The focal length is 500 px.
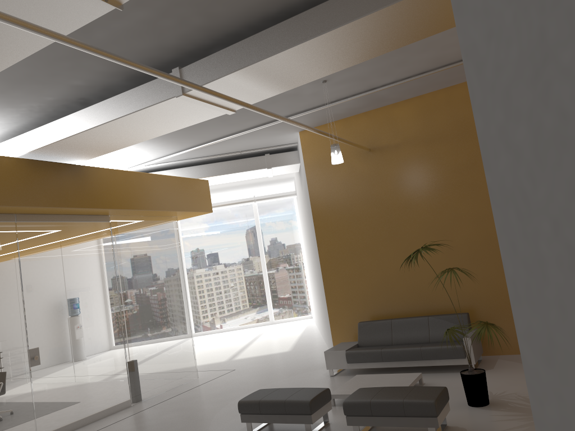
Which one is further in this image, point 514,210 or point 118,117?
point 118,117

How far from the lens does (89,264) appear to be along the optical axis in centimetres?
823

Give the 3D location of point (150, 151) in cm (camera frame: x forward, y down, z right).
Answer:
(960, -123, -265)

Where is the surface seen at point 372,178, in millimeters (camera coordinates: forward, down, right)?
(9079, -681, 1541)

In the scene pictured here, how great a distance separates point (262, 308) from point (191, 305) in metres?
2.48

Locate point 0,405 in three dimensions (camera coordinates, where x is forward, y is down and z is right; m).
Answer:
(6.61, 2.52, -3.81)

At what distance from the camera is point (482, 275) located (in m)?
8.13

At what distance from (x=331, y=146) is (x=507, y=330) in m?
4.11

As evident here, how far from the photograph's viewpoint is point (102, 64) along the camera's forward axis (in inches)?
223

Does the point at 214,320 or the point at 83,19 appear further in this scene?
the point at 214,320

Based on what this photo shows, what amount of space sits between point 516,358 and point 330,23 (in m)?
5.86

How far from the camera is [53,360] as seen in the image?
7378mm

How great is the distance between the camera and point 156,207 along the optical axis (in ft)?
29.9

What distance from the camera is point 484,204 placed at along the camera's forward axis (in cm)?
813

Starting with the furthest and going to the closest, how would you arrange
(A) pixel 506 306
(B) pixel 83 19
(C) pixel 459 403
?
1. (A) pixel 506 306
2. (C) pixel 459 403
3. (B) pixel 83 19

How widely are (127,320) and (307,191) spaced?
4.16 m

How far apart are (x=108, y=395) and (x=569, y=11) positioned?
854cm

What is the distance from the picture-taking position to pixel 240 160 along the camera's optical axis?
1095cm

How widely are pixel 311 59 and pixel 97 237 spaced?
513 cm

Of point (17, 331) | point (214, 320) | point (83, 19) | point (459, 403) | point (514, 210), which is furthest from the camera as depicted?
point (214, 320)

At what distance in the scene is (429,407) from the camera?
4880 mm

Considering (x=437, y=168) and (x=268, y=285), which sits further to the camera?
(x=268, y=285)

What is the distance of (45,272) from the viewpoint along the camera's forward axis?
7.52 m
